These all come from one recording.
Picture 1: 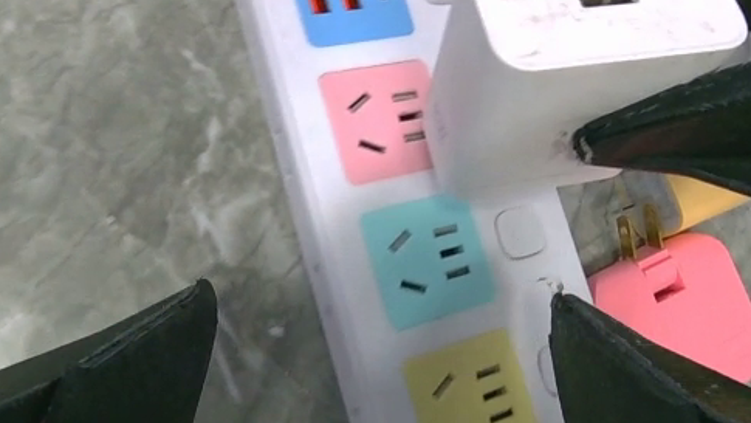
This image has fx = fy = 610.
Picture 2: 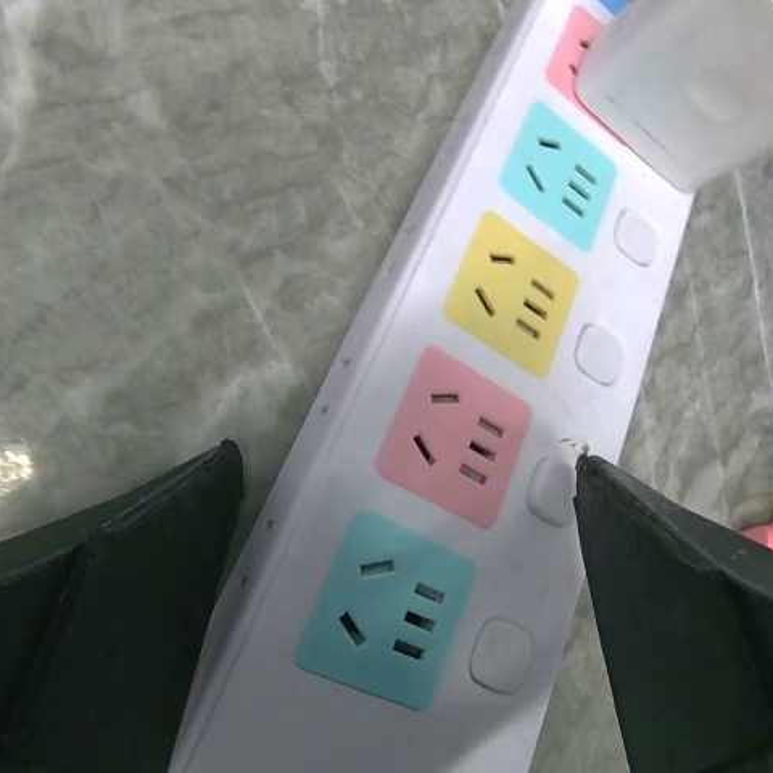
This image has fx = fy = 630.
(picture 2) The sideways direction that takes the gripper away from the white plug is left.
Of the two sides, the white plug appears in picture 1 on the right.
